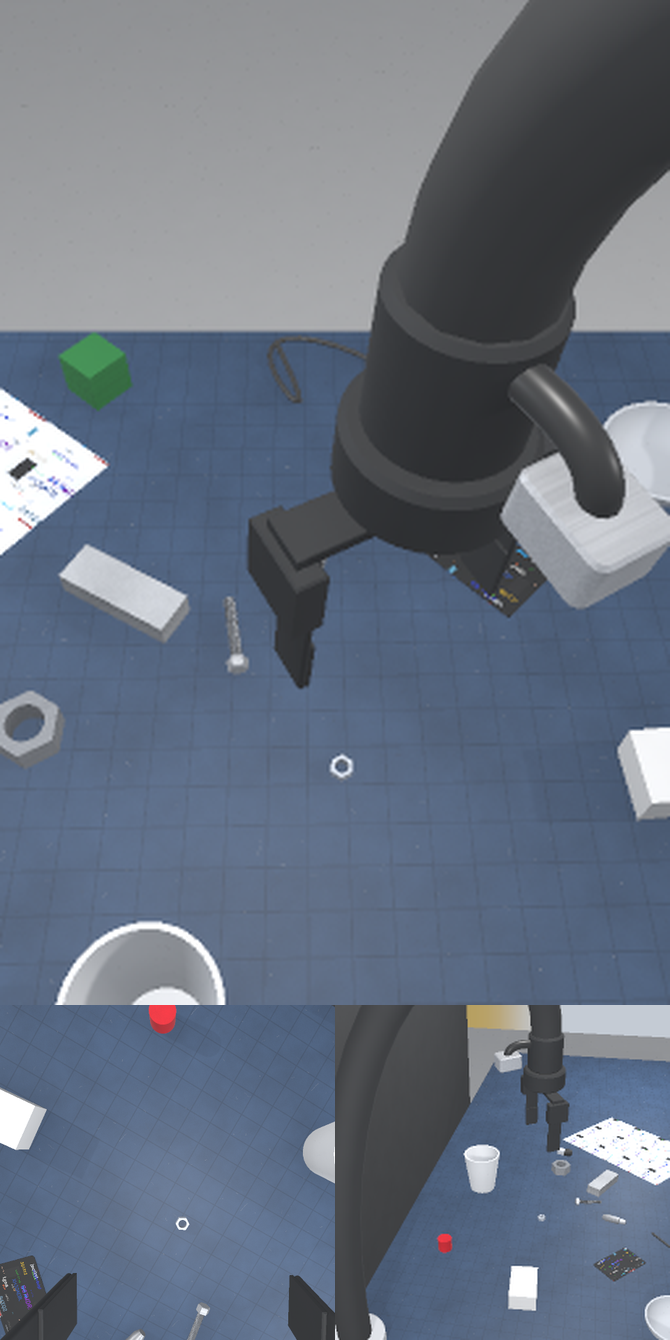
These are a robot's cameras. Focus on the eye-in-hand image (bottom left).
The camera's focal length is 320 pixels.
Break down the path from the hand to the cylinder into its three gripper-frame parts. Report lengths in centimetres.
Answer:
Left by 2.0 cm / up by 19.8 cm / forward by 17.0 cm
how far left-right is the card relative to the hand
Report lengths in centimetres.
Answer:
Left by 18.1 cm
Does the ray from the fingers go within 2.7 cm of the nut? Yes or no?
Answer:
Yes
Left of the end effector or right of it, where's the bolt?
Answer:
Right
